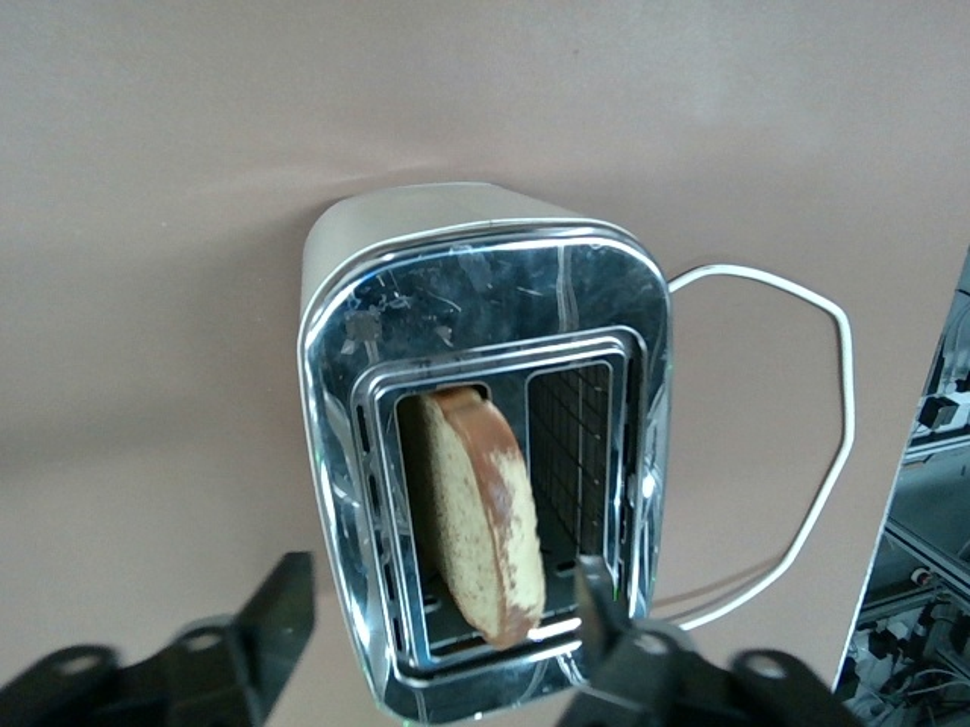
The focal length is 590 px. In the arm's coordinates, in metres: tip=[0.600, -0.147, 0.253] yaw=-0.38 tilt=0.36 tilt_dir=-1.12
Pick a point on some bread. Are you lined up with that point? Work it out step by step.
Bread: at (482, 517)
Where the gripper would land: (408, 454)
Gap right in the picture ≈ 0.022 m
Gap up in the picture ≈ -0.016 m
Picture right, in the arm's axes = (cos(yaw), sin(yaw)) = (cos(-0.38), sin(-0.38)) = (0.929, -0.371)
Picture up, in the arm's axes = (-sin(yaw), cos(yaw)) = (0.371, 0.929)
Move = gap right × picture right + gap up × picture up = 0.022 × (0.929, -0.371) + (-0.016) × (0.371, 0.929) = (0.015, -0.023) m
Target = tip + move = (0.600, -0.147) + (0.015, -0.023) = (0.615, -0.170) m
Distance to move = √(0.015² + (-0.023)²) = 0.027 m
Lined up (within 0.02 m)? 0.027 ≥ 0.02, so no
